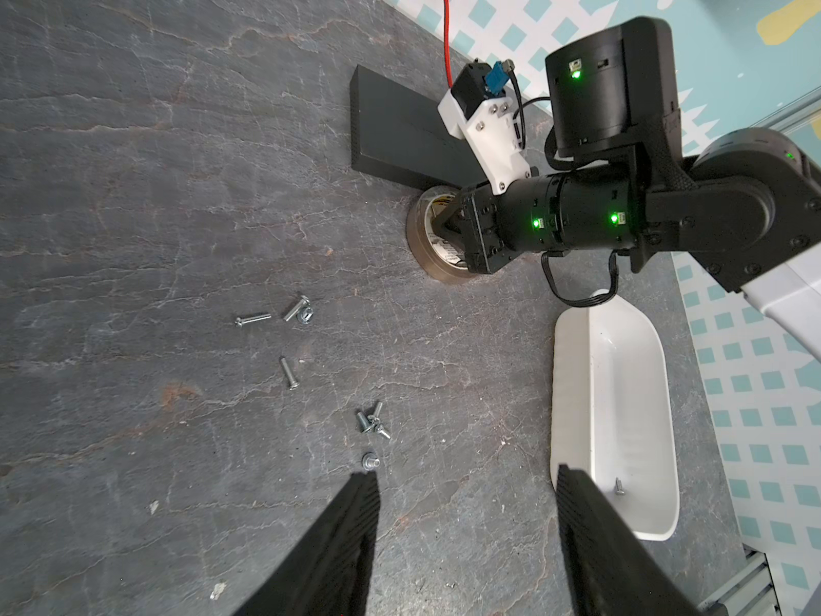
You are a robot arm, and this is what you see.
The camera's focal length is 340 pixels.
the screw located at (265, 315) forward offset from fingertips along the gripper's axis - 6.2 in
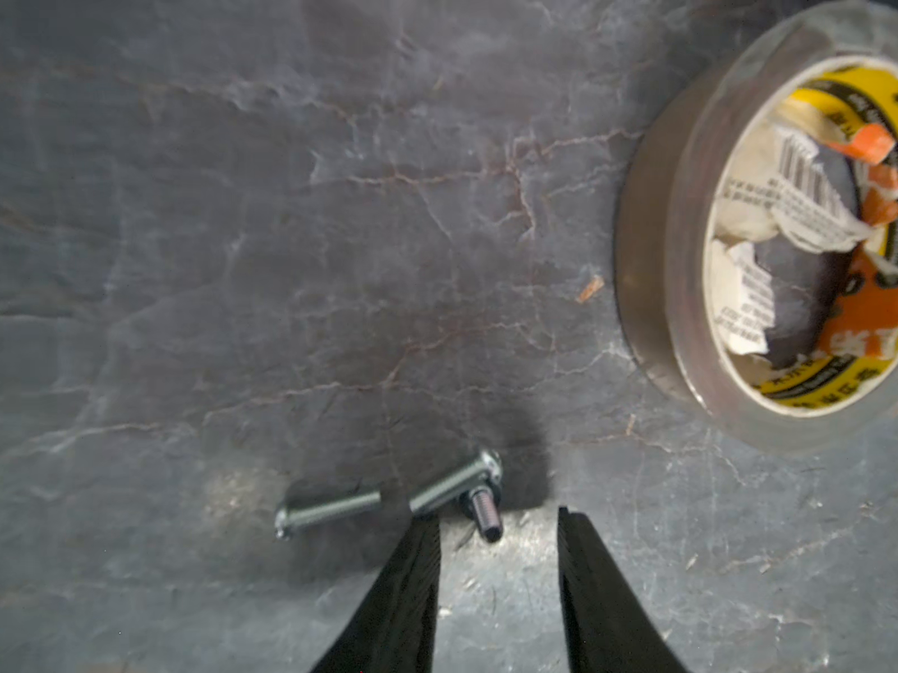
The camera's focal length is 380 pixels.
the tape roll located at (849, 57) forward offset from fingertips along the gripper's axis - 1.5 in
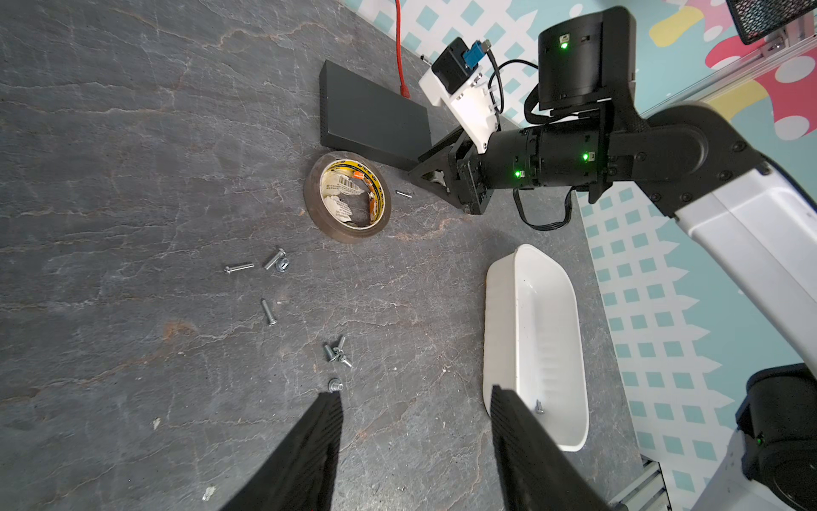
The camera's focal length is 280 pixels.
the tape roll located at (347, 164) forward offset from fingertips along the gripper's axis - 10.9 in
